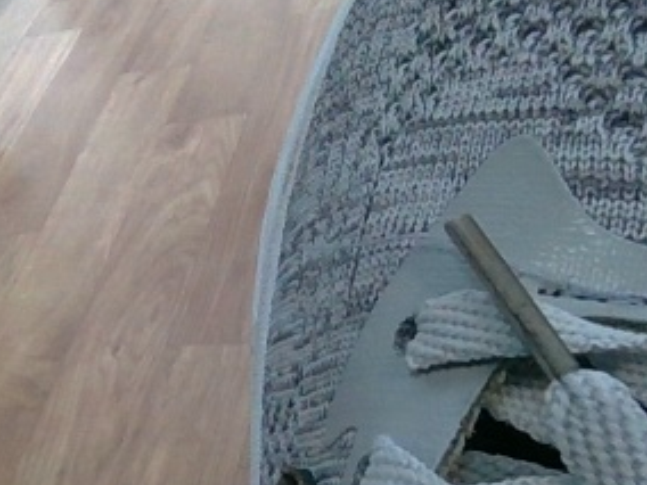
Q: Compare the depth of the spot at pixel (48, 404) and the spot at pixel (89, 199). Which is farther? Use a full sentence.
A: Seen from the camera, of the spot at pixel (48, 404) and the spot at pixel (89, 199) the further one is the spot at pixel (89, 199).
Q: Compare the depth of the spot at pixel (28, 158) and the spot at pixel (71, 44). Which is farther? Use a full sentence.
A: Seen from the camera, of the spot at pixel (28, 158) and the spot at pixel (71, 44) the further one is the spot at pixel (71, 44).
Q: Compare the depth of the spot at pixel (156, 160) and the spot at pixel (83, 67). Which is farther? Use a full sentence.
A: Seen from the camera, of the spot at pixel (156, 160) and the spot at pixel (83, 67) the further one is the spot at pixel (83, 67).
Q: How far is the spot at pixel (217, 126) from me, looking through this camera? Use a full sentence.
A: The estimated depth of the spot at pixel (217, 126) from the camera is 1034 mm.
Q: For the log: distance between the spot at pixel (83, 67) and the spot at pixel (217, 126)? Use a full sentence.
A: The spot at pixel (217, 126) lies at a distance from the spot at pixel (83, 67) of about 306 mm.
